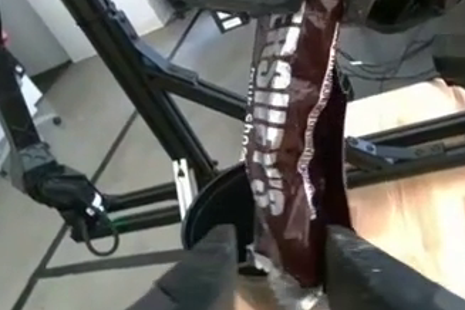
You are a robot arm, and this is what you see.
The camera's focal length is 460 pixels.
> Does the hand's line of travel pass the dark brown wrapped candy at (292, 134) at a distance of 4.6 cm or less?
yes
